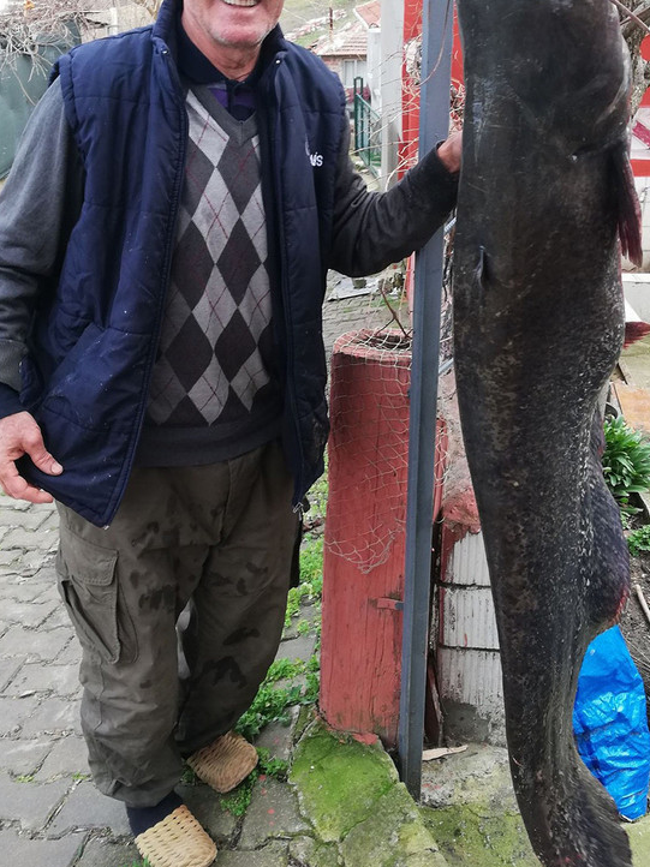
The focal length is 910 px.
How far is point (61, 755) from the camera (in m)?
3.11
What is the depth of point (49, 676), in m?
3.58
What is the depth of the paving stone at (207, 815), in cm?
271.9
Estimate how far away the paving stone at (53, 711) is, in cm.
334.0
